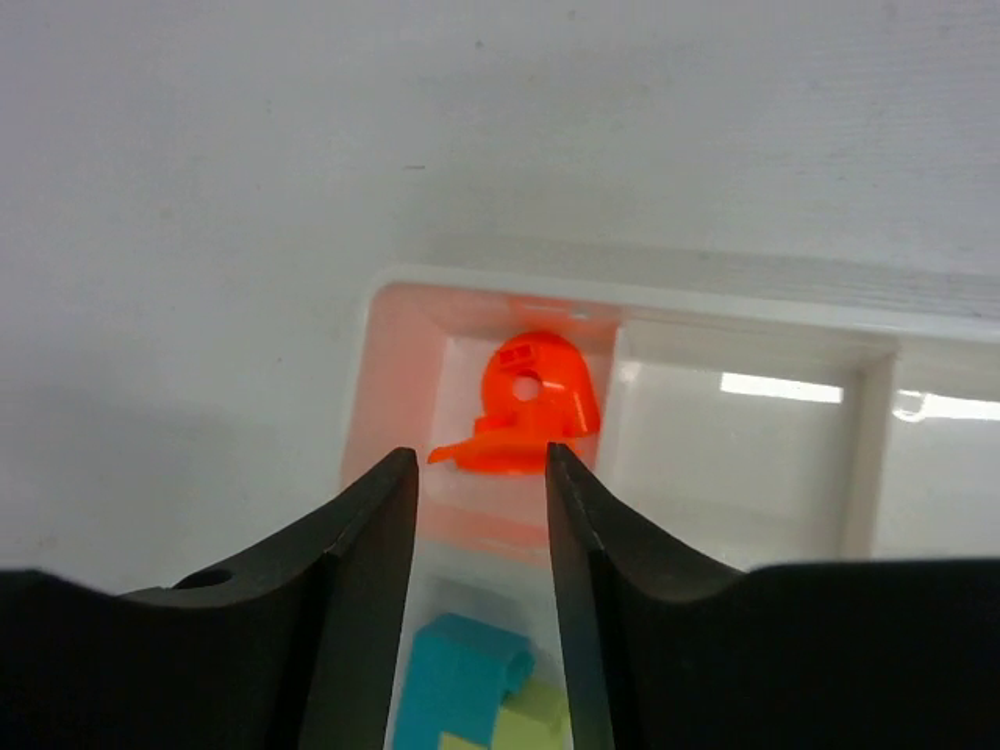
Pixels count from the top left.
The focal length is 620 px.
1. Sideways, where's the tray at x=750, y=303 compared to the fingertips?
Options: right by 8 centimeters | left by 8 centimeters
right by 8 centimeters
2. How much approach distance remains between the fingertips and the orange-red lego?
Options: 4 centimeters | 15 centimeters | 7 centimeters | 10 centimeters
7 centimeters
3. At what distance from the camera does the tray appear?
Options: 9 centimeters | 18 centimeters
18 centimeters
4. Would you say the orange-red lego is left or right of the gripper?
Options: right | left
right
